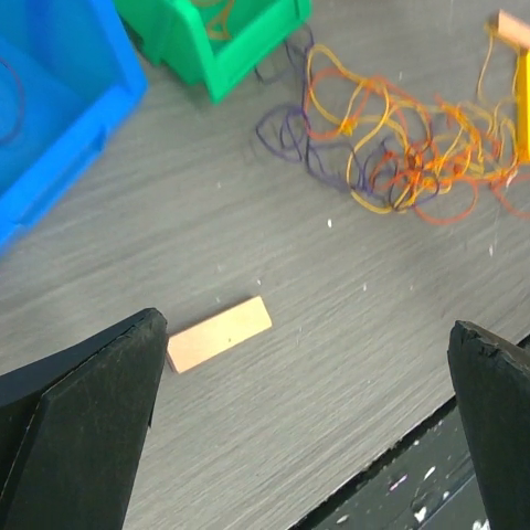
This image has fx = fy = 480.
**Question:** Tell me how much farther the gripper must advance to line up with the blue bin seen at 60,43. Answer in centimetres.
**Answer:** 19.4 centimetres forward.

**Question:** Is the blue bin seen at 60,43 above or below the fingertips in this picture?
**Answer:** In the picture, the blue bin seen at 60,43 is above the fingertips.

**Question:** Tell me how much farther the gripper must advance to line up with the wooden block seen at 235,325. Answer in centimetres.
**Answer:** 10.3 centimetres forward.

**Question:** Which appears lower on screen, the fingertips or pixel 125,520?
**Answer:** Pixel 125,520 is lower in the photo.

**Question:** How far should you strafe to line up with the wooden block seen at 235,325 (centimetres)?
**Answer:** Maybe 5.3 centimetres to the left.

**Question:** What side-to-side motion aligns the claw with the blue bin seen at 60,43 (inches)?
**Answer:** 5.7 inches to the left or so.

